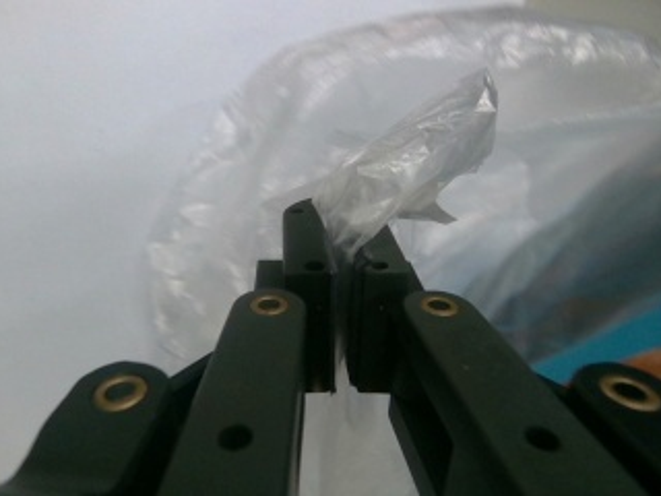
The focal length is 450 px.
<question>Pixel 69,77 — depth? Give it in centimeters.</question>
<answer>around 24.6 cm</answer>
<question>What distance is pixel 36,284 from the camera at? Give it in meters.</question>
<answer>around 0.182 m</answer>
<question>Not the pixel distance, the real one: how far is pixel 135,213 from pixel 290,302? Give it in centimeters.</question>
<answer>around 16.3 cm</answer>
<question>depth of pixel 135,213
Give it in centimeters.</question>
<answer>around 21.1 cm</answer>
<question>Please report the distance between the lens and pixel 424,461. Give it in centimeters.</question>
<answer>around 7.0 cm</answer>
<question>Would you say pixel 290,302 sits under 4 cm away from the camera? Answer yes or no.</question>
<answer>no</answer>
